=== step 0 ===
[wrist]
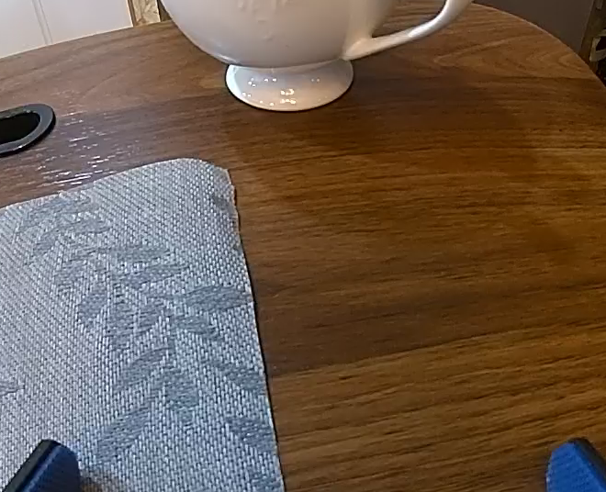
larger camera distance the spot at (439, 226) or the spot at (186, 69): The spot at (186, 69).
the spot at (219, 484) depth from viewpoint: 11 cm.
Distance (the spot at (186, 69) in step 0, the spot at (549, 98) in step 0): 14 cm.
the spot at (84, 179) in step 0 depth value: 17 cm.
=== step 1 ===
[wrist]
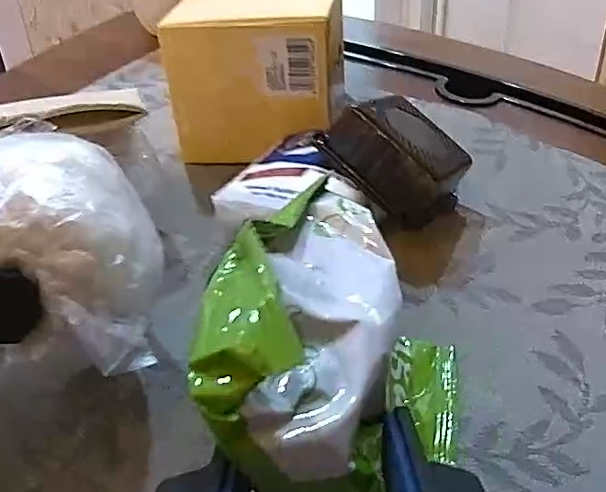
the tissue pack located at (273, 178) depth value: 20 cm.
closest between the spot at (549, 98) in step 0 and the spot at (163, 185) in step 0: The spot at (163, 185) in step 0.
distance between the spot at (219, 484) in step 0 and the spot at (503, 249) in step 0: 9 cm.
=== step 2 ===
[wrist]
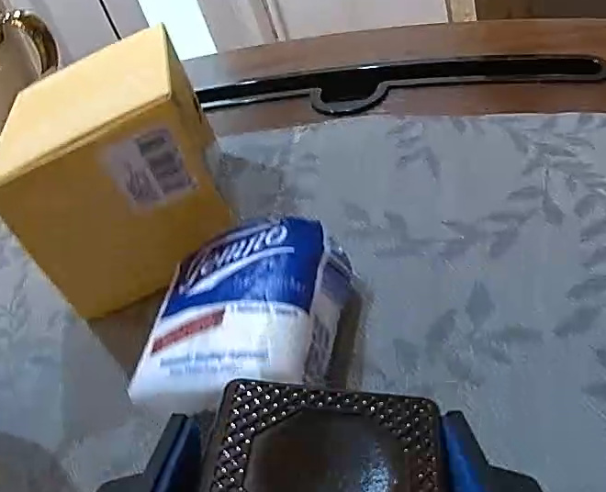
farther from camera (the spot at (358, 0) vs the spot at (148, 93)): The spot at (358, 0).
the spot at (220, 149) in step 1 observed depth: 26 cm.
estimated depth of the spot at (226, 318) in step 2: 15 cm.
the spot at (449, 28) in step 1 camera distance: 176 cm.
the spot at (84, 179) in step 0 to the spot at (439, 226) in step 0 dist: 11 cm.
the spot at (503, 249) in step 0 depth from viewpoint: 15 cm.
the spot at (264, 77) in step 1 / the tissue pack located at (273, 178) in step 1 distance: 5 cm.
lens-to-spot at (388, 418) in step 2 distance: 10 cm.
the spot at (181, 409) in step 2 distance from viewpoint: 15 cm.
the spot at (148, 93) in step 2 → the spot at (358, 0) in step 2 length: 149 cm.
